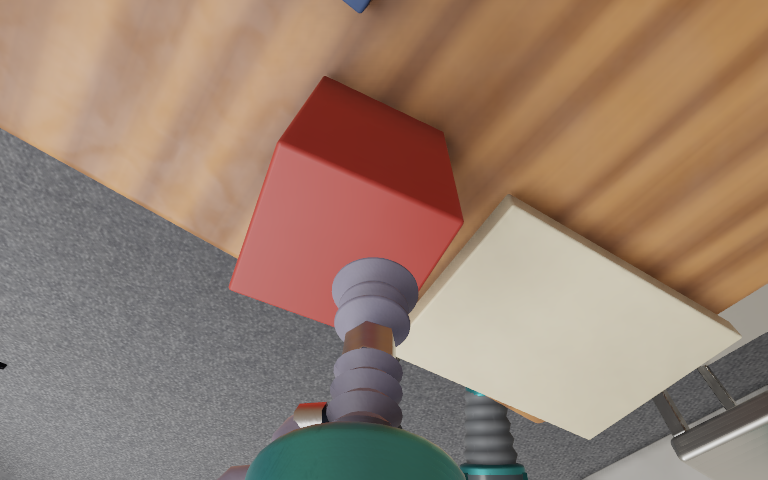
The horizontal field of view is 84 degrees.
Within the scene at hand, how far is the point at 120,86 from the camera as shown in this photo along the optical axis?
0.259 meters

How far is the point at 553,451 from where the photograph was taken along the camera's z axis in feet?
5.714

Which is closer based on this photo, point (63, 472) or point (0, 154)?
point (0, 154)

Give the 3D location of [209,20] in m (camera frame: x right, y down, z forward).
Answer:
(-0.096, -0.121, 0.237)

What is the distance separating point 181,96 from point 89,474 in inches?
95.31

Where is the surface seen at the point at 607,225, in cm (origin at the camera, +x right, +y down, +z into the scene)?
(15.5, -1.0, 29.7)

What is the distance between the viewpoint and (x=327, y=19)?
0.235 metres

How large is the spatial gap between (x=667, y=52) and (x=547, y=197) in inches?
4.01

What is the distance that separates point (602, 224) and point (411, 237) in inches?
7.22

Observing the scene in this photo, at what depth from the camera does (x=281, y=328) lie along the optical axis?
142.4 cm

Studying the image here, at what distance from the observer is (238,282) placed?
0.195 meters

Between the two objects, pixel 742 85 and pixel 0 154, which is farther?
pixel 0 154

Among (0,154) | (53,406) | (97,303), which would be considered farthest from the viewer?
(53,406)

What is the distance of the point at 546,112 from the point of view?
10.12 inches

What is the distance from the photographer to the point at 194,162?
0.931 ft

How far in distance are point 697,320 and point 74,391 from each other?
6.616 ft

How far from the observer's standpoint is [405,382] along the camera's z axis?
1547 millimetres

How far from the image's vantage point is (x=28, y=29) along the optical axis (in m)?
0.243

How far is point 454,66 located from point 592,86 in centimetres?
8.1

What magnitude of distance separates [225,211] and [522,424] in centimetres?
166.4

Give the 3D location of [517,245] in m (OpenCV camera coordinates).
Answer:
(0.089, 0.004, 0.288)

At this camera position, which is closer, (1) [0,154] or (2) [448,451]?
(1) [0,154]

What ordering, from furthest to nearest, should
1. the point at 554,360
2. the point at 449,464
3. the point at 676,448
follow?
the point at 676,448 > the point at 554,360 > the point at 449,464
